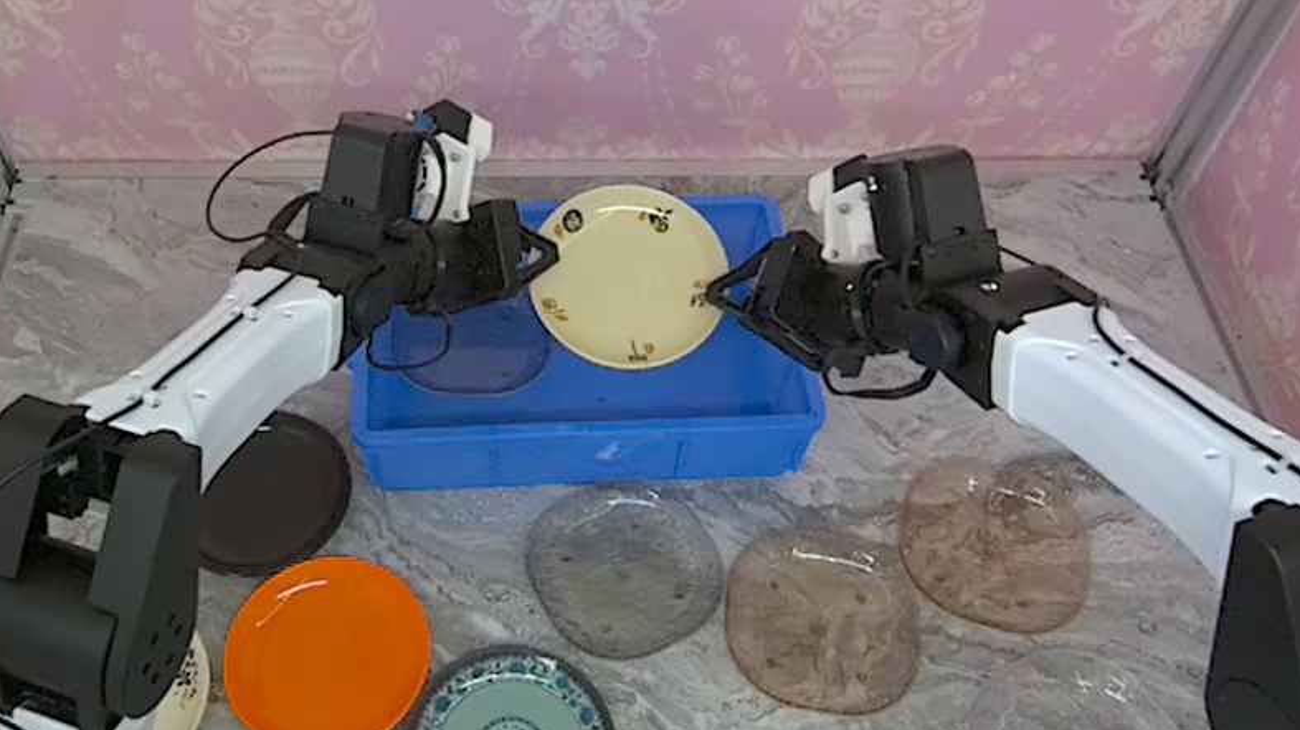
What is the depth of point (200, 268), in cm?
116.1
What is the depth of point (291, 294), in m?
0.685
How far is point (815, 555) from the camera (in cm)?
96.6
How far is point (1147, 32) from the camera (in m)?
1.147
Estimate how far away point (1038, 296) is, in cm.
67.1
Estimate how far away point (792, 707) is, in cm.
88.4
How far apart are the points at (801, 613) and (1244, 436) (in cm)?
45.0
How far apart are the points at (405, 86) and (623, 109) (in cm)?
21.6
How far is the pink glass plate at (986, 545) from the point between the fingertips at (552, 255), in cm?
41.7
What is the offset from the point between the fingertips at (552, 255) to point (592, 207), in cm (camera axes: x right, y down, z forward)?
3.1, -3.7, 0.8
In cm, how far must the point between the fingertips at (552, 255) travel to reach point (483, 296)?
10.8
